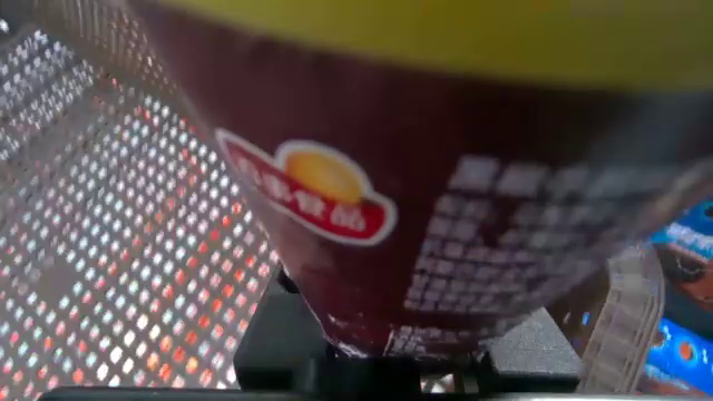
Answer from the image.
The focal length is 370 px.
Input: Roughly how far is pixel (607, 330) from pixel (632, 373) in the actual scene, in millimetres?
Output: 15
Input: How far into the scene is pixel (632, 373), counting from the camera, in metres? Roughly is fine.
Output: 0.13
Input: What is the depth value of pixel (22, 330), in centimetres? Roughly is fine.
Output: 22
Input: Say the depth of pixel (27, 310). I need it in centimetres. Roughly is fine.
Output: 23
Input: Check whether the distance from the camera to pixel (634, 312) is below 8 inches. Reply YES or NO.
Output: YES.
